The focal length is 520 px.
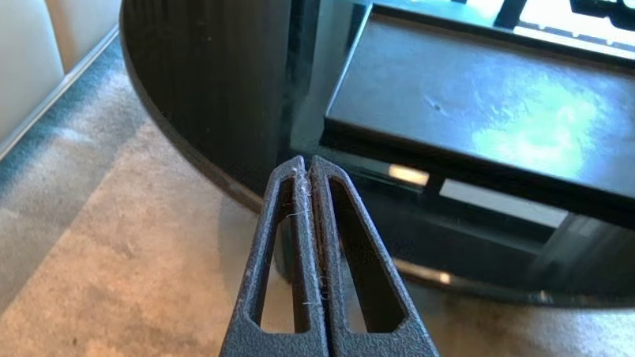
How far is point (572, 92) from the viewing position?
61.4cm

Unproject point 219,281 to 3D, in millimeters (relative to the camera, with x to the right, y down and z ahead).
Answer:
(-176, 184, 895)

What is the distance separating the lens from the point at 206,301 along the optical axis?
0.867m

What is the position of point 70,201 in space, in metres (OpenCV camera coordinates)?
(-0.492, 0.047, 0.980)

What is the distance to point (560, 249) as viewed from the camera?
0.460m

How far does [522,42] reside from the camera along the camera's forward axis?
2.207 feet

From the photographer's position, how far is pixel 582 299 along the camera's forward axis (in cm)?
42.6

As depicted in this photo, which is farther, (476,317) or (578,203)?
(476,317)

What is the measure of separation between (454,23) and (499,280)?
37.4cm

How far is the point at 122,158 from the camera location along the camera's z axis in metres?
1.080

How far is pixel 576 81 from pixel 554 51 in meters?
0.060

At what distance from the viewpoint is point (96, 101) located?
1.188 meters

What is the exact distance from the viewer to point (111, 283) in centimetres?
86.8

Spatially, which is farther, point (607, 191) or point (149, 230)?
point (149, 230)

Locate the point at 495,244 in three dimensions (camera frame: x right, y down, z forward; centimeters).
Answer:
(15.0, 5.8, 45.7)

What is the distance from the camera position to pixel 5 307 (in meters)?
0.816

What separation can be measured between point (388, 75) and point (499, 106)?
124mm

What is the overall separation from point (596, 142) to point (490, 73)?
0.452 ft

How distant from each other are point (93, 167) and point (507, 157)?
0.839 metres

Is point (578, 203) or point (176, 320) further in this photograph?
point (176, 320)

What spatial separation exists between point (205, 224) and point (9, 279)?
0.362m
